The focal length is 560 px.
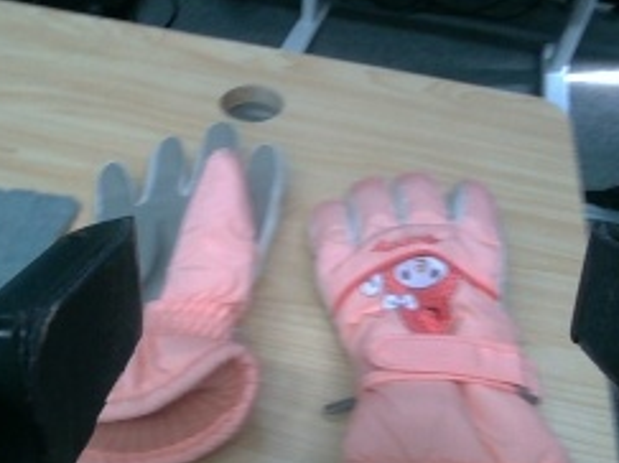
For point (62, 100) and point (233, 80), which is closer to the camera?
point (62, 100)

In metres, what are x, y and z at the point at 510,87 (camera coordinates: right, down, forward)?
(0.571, -0.409, 1.571)

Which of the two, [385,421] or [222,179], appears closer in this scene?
[385,421]

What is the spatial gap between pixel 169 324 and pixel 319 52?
1481mm

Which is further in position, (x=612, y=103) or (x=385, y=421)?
(x=612, y=103)

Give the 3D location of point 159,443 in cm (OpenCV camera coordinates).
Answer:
(-6.5, 9.1, 23.8)

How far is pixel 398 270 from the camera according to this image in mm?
283

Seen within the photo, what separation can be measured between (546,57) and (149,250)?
5.611ft

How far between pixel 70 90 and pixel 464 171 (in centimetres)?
31.1

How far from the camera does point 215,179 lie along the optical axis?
11.79 inches

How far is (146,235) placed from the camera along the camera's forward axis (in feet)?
0.97

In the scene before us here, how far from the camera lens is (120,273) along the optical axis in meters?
0.09

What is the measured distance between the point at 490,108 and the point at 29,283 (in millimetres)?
439

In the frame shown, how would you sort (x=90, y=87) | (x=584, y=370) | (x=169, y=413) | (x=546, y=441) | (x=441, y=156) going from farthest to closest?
(x=90, y=87) → (x=441, y=156) → (x=584, y=370) → (x=169, y=413) → (x=546, y=441)

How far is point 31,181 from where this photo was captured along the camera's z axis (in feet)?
1.19

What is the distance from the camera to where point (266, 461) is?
0.834ft

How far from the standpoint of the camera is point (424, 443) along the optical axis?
0.21 m

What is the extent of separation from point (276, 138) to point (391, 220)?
0.460 ft

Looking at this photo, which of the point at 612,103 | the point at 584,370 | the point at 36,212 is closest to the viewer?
the point at 584,370

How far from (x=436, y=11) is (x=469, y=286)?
1781 millimetres

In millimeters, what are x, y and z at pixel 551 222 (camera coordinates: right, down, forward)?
(161, -6, 371)

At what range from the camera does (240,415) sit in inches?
9.32

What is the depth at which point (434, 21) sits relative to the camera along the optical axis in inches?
70.67
